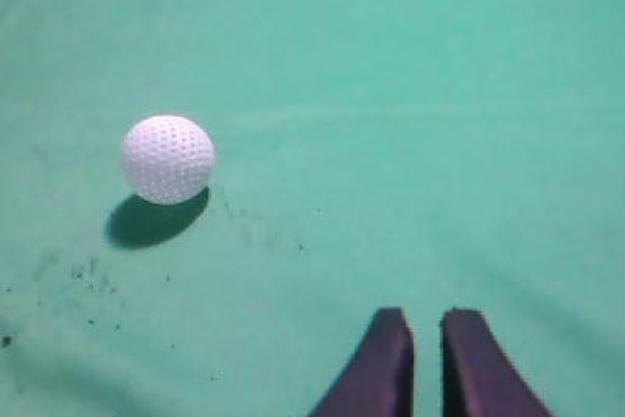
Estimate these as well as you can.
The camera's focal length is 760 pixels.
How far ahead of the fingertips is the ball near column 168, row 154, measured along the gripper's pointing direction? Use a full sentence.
The ball near column 168, row 154 lies ahead of the gripper tips, along the gripper axis, by 7.5 in.
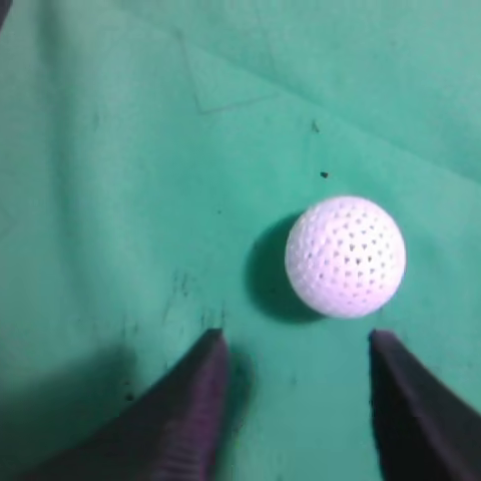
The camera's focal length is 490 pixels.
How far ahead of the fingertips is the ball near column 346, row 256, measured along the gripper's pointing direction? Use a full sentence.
The ball near column 346, row 256 lies ahead of the gripper tips, along the gripper axis, by 1.2 in.
